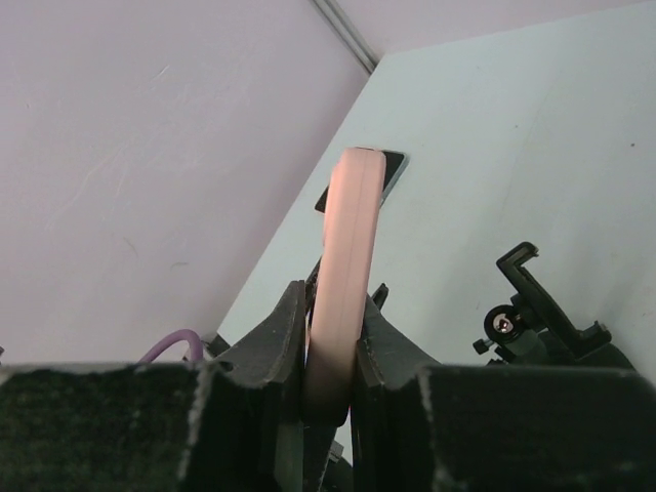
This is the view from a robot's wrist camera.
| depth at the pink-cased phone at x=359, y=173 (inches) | 3.8 |
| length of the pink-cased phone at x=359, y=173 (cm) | 6.7 |
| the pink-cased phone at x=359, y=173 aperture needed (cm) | 1.2 |
